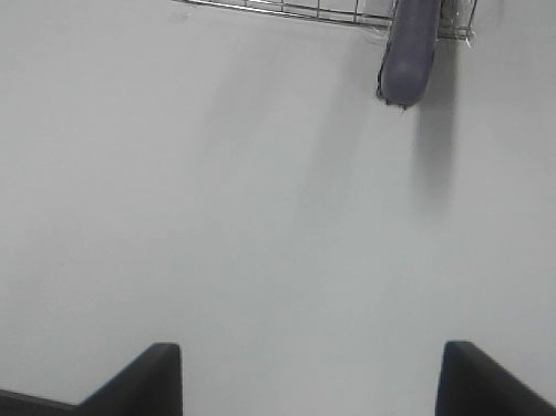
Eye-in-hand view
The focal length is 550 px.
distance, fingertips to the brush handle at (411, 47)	9.9 inches
